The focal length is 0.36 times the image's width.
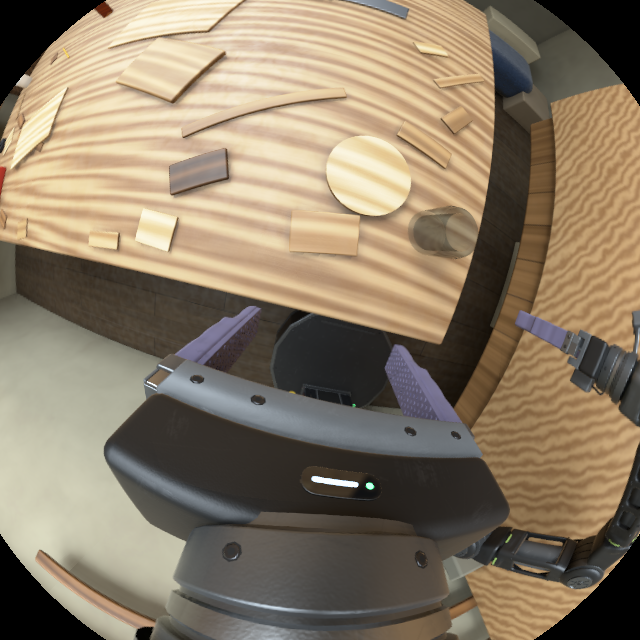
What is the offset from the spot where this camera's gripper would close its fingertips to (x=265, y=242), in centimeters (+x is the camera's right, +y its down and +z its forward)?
(-10.7, -16.2, 22.7)

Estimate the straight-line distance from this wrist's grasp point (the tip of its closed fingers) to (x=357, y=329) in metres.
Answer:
0.824

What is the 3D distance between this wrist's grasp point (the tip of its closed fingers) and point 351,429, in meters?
0.123

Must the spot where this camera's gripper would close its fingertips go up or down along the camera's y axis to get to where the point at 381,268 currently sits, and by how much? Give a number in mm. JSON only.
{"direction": "up", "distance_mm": 119}

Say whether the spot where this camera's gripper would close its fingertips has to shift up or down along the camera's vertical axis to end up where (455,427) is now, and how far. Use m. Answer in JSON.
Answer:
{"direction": "down", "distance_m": 0.025}

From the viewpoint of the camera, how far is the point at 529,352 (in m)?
0.493

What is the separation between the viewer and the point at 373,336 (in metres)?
1.013

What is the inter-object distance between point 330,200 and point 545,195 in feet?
2.663

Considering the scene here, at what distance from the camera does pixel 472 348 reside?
139.5 cm

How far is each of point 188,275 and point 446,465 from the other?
1.621ft

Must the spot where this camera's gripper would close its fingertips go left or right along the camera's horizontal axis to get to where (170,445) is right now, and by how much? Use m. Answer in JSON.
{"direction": "left", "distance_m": 0.038}

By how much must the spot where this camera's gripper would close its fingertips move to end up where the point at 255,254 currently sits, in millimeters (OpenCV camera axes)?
(-127, -141, 233)

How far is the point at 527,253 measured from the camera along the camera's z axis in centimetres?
56.2

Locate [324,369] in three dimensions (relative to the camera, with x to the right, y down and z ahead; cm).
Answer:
(2.1, 22.6, 104.4)

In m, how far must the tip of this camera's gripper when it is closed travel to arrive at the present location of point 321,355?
0.847

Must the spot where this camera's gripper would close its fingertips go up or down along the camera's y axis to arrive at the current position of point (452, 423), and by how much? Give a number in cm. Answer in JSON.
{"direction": "down", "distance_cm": 2.5}

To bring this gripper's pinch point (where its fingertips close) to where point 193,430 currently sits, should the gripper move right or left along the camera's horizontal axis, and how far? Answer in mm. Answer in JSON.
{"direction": "left", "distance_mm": 35}

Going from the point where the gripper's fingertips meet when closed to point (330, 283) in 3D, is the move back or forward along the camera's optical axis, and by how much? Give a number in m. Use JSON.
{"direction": "forward", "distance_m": 0.263}

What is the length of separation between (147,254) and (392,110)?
61.1 cm

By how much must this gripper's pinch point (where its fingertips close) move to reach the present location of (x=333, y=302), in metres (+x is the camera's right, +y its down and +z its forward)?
(0.022, -0.051, 0.276)
